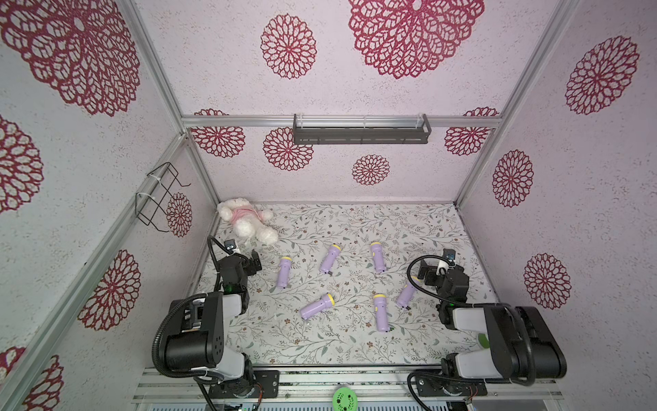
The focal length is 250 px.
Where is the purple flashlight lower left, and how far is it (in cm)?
(329, 301), 88.6 cm
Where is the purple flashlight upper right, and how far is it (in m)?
(376, 248), 1.045 m
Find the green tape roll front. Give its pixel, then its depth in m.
(344, 398), 0.691 m
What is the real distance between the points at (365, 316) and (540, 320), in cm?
50.7
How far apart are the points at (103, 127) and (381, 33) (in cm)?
79.3
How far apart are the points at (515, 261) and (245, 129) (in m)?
1.113
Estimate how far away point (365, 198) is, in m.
1.265
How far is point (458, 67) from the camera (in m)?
0.827
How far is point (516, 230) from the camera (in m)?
0.916
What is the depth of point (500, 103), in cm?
91.2
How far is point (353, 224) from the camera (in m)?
1.161
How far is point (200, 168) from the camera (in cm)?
108.2
